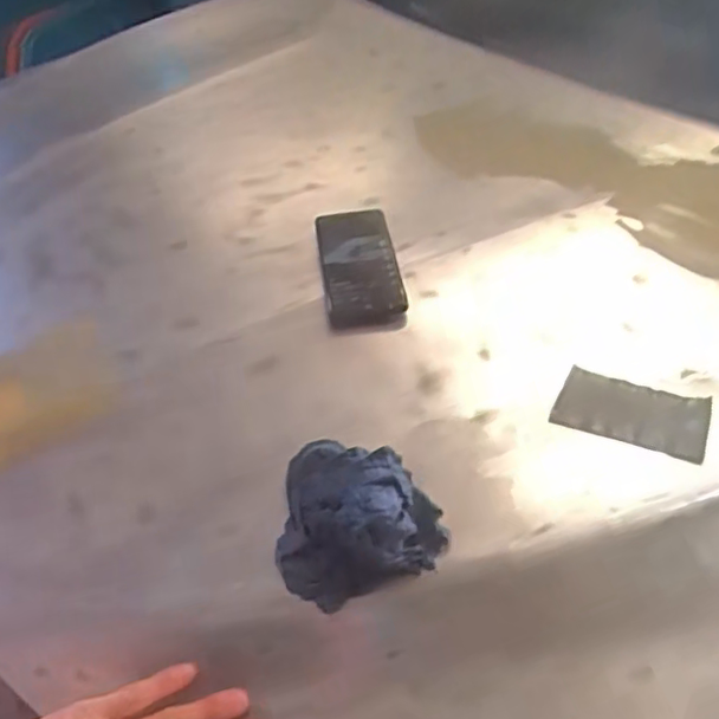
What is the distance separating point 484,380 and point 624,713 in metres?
0.276

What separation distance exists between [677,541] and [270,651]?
0.298 meters

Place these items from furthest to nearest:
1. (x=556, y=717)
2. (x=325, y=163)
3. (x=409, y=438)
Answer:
1. (x=325, y=163)
2. (x=409, y=438)
3. (x=556, y=717)

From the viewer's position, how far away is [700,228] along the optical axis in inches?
30.76

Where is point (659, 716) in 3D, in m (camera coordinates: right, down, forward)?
(0.190, 0.226, 0.448)

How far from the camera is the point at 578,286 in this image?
681mm

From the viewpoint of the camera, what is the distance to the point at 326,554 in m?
0.498

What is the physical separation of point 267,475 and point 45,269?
0.401 meters

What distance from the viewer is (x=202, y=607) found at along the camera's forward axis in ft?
1.661

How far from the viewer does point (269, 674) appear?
0.478 metres

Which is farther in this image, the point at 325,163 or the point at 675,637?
the point at 325,163

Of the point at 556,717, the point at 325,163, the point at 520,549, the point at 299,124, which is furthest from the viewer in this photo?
the point at 299,124

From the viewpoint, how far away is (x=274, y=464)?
0.575 m

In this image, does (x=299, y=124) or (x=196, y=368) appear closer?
(x=196, y=368)

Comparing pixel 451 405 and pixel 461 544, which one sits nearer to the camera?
pixel 461 544

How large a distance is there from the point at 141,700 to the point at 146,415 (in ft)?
0.803

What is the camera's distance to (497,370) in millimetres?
628

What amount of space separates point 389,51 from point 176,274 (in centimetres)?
72.8

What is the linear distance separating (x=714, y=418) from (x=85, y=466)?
527mm

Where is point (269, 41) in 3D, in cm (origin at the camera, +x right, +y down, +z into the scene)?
(-17.7, -62.1, 133.8)

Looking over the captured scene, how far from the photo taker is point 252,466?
578 millimetres

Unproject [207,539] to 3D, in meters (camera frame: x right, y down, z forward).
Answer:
(-0.118, 0.140, 0.538)

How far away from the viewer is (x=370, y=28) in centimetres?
137.9
